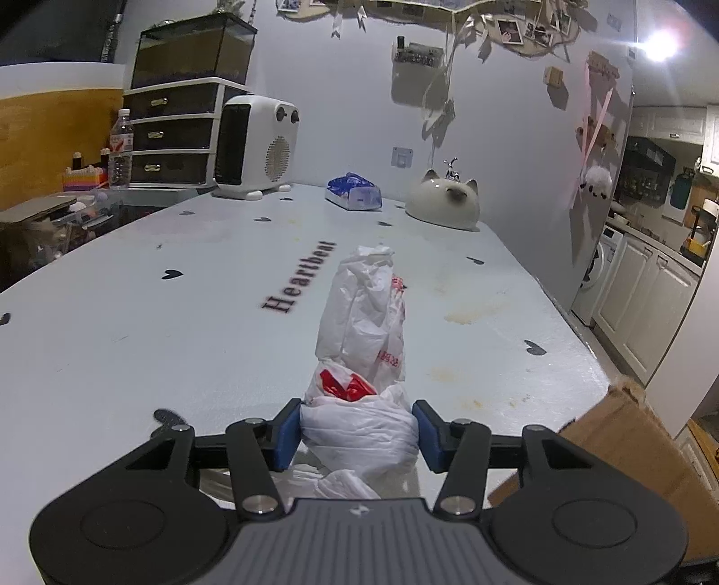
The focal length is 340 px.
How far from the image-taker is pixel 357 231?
55.9 centimetres

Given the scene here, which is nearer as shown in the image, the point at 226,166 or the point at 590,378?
the point at 590,378

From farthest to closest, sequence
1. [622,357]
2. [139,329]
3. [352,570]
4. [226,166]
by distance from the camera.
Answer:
[622,357], [226,166], [139,329], [352,570]

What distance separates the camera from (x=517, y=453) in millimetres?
92

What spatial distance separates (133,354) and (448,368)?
24.8 centimetres

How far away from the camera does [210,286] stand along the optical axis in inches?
12.42

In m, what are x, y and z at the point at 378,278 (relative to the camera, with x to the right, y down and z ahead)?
(0.009, -0.026, 0.167)

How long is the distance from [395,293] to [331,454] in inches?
3.39

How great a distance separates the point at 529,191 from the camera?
32.16 inches

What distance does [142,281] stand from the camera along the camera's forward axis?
0.301 m

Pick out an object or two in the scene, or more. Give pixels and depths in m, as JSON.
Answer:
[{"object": "blue tissue pack", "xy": [354, 193], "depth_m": 0.675}, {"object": "table", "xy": [180, 324], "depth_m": 0.254}, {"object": "crumpled white plastic bag", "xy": [359, 342], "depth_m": 0.156}, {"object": "white heater", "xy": [255, 147], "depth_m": 0.601}]

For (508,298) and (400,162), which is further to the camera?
(400,162)

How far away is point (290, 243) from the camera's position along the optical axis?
456mm

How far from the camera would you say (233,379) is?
21.3cm

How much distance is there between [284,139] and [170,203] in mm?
305

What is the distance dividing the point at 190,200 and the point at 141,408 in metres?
0.592

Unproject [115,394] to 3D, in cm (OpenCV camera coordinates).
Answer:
(-15.9, 4.2, 17.4)

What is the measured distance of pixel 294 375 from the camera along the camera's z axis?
0.228 metres
